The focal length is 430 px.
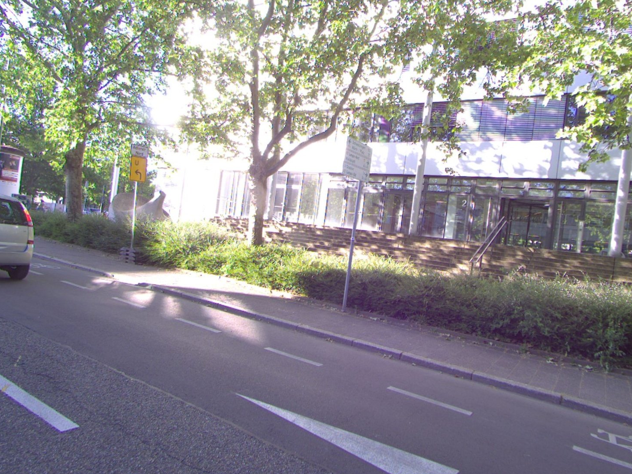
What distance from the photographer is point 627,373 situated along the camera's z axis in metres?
6.28

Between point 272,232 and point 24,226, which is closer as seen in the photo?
point 24,226

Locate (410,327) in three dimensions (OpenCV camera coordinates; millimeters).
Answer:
(1889, 1744, 8390)

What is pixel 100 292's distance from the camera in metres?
8.70

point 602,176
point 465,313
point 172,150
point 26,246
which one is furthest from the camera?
point 172,150

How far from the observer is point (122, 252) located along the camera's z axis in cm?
1440

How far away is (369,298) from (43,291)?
20.3ft

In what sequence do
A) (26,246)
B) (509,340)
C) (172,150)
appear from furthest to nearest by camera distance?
(172,150)
(26,246)
(509,340)

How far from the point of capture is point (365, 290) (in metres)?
9.46

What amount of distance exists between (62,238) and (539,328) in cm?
1656

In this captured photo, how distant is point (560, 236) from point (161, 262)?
1645 centimetres

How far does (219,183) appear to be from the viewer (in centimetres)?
3154

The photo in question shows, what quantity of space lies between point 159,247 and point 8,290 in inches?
208

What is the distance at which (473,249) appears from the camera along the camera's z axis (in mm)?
16052

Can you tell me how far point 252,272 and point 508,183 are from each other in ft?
61.2

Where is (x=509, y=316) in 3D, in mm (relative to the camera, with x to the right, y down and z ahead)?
(3501, 1387, 7479)

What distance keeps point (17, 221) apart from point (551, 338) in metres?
10.3

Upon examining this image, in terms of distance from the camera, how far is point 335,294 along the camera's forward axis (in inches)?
380

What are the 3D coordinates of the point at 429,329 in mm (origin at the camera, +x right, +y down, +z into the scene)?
(2230, 1753, 8238)

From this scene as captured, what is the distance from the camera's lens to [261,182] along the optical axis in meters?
11.9

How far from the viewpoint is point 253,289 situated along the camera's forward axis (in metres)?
10.9

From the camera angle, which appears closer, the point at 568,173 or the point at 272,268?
the point at 272,268
